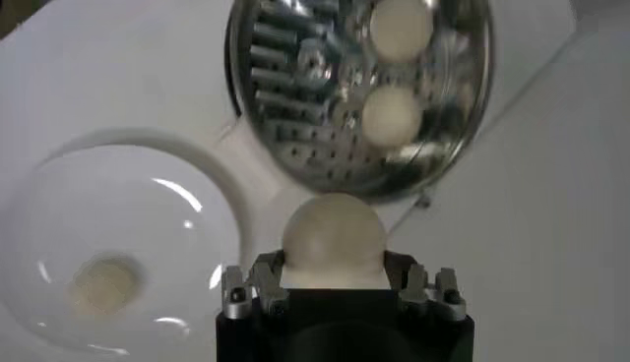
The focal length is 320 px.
Depth of the point at (98, 104) from the viewer? Answer in a sentence. The point at (98, 104) is at a depth of 43.8 centimeters.
Distance of the point at (306, 126) from the lens? Answer in a sentence. The distance between the lens and the point at (306, 126) is 38.5 centimeters.
how far away is the steamer basket at (295, 89) from the point at (27, 17)
Answer in a sentence. The distance of the point at (27, 17) from the steamer basket at (295, 89) is about 34.9 centimeters.
Can you estimate how far the point at (306, 126) is from the point at (392, 47)? Reply in plain English. Straight-line distance, the point at (392, 47) to the point at (306, 126): 13.2 centimeters.
distance camera the point at (462, 66)
Answer in a sentence. The point at (462, 66) has a depth from the camera of 37.9 centimeters.
What's the range from the camera to the steamer basket at (295, 89)? Answer in a sentence. The depth of the steamer basket at (295, 89) is 37.5 centimeters.
What's the camera depth reading for the point at (392, 47)? Answer in a sentence. The depth of the point at (392, 47) is 36.3 centimeters.
